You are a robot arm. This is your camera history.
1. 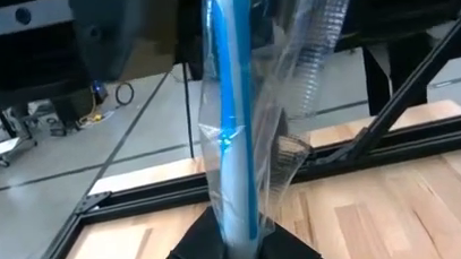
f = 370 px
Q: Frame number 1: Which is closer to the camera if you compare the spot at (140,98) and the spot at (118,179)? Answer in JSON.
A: {"result": "spot at (118,179)"}
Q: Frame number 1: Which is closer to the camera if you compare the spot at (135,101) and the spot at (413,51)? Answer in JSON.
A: {"result": "spot at (413,51)"}
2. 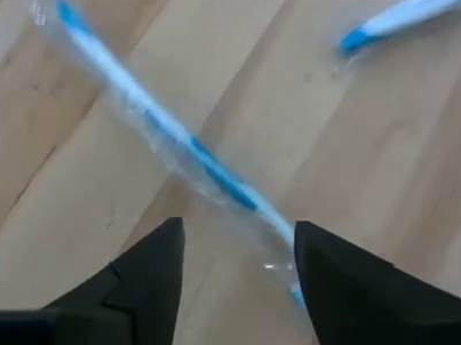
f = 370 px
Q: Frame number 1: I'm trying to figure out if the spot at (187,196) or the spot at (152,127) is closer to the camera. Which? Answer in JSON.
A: {"result": "spot at (187,196)"}
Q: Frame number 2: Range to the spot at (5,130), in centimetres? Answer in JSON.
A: {"result_cm": 14.8}
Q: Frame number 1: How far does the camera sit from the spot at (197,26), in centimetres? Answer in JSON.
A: {"result_cm": 14.5}
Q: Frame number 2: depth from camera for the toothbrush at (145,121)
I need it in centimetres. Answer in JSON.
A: {"result_cm": 15.9}
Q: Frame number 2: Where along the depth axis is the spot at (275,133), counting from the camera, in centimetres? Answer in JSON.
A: {"result_cm": 16.9}
